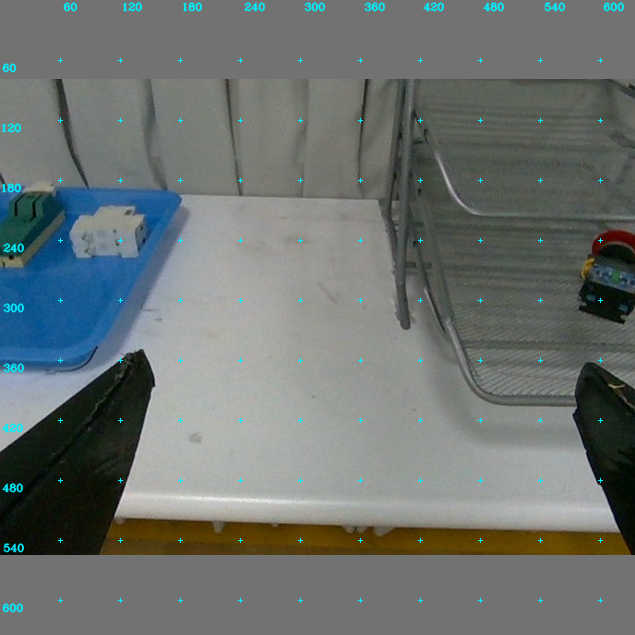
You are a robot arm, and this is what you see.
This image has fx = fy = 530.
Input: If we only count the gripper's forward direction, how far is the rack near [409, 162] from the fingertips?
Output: It's 40.8 cm.
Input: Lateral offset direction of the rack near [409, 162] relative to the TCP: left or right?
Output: Right, judging by the image.
